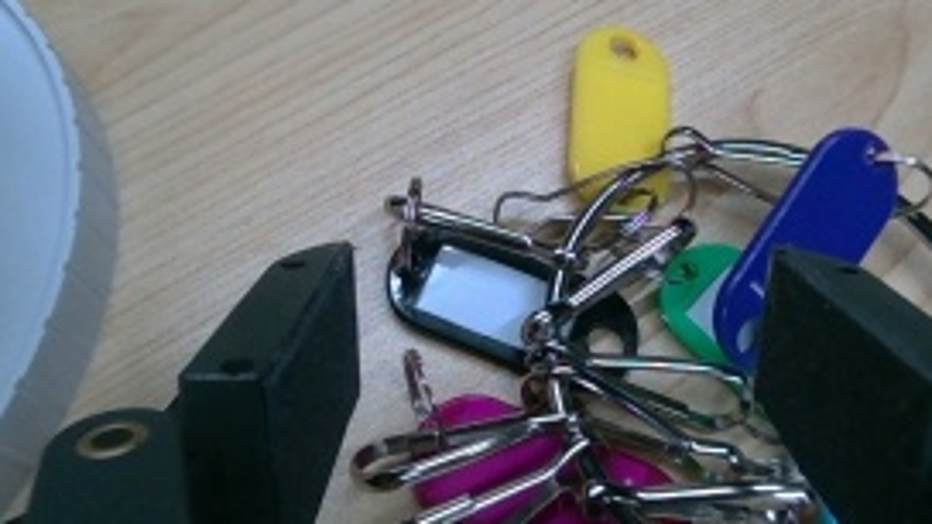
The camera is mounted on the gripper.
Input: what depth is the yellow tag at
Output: Its depth is about 16.1 cm.
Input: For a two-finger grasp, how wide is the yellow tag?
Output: Close to 2.1 cm.
